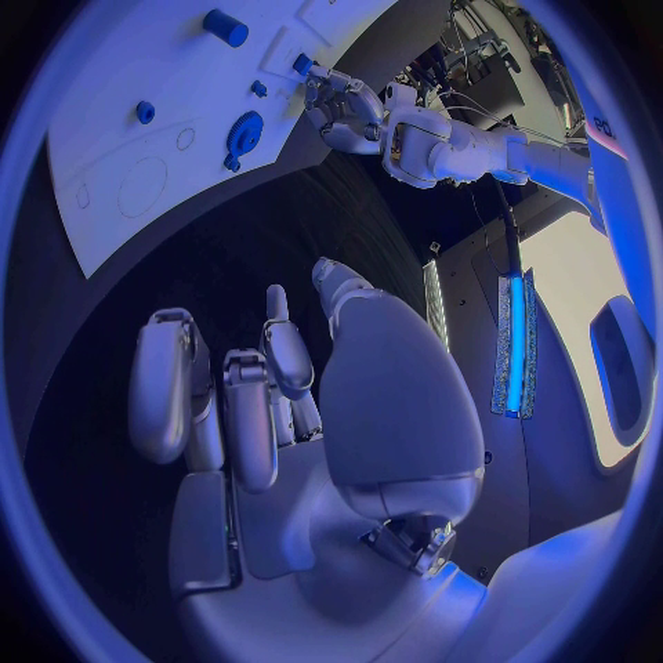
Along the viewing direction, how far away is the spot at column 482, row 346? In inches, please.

54.2 in

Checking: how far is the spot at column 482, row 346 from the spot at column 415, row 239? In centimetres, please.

174.3 cm

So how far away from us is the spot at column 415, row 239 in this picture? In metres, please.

2.578 m

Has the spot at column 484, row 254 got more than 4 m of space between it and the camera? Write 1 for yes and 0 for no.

0

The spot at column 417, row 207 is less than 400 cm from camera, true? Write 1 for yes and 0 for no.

1

